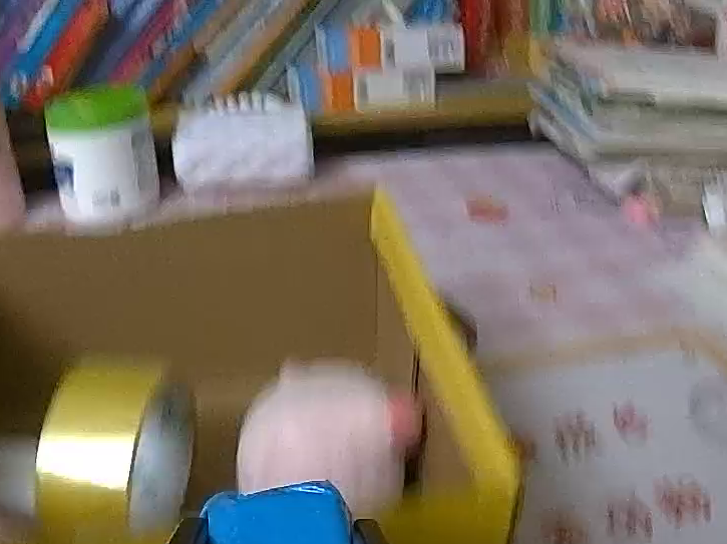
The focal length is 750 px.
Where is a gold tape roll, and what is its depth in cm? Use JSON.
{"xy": [118, 423], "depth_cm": 31.6}
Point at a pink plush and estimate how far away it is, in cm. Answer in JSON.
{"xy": [325, 423], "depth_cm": 30.7}
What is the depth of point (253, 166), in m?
0.67
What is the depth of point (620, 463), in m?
0.38
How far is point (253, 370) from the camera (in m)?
0.45
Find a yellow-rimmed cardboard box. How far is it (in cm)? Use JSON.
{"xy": [225, 297], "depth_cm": 41.4}
